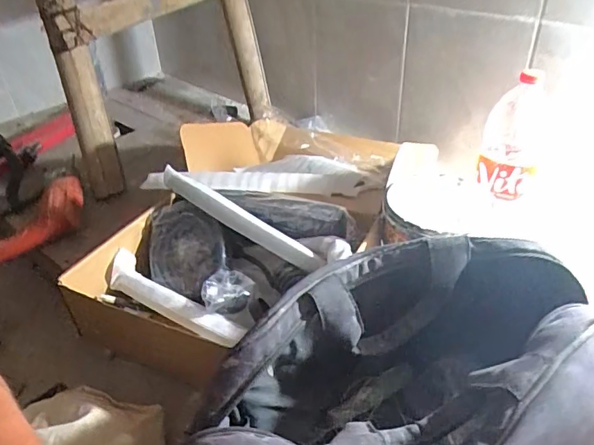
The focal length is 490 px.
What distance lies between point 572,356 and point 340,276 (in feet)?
0.62

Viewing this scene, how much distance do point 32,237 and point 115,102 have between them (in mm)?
682

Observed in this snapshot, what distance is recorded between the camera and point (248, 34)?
1.17 m

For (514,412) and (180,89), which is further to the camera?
(180,89)

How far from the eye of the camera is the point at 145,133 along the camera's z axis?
51.95 inches

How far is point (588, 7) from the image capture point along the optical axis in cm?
81.3

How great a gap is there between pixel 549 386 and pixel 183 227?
22.79 inches

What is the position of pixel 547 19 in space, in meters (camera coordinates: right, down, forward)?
(0.441, -0.359, 0.863)

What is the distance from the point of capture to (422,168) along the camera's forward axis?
0.76 m

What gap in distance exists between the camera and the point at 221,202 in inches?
30.54

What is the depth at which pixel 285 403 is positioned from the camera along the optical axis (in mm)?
434

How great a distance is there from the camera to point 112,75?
156.2 centimetres

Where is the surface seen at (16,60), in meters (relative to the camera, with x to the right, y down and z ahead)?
(-0.770, -0.444, 1.343)

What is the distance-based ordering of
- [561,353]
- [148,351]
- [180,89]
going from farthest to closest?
[180,89] → [148,351] → [561,353]

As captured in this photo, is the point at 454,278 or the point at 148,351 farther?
the point at 148,351

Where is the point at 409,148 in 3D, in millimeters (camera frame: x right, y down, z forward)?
(175, -115, 759)

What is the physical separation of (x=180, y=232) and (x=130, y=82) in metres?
1.04

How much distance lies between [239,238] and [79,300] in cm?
24.0

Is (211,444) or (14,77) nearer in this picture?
(211,444)

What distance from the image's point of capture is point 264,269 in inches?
29.14

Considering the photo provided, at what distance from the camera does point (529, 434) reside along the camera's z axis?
0.958 ft

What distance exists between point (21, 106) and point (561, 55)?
1336 mm

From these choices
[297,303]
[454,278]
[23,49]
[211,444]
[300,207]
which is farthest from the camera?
[23,49]
